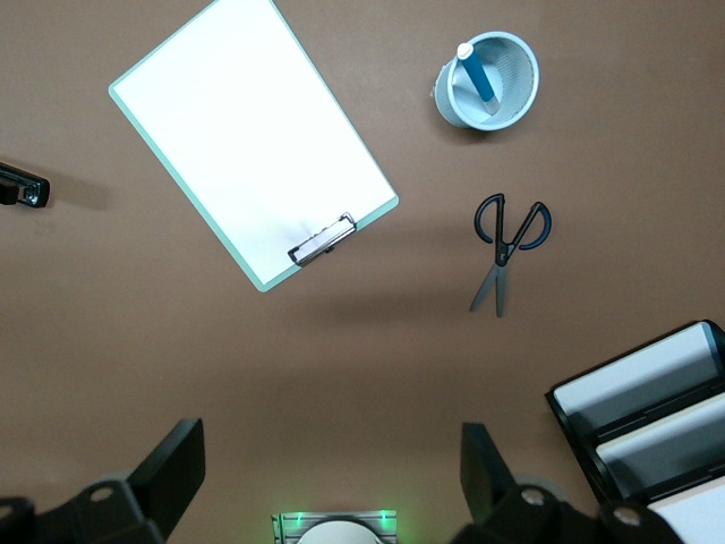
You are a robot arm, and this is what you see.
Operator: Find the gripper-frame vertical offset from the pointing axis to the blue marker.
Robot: Nudge it 9.1 inches up.
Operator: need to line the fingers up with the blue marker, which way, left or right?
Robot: I'm going with right.
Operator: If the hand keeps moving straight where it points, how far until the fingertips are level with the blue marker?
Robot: 10.5 inches forward.
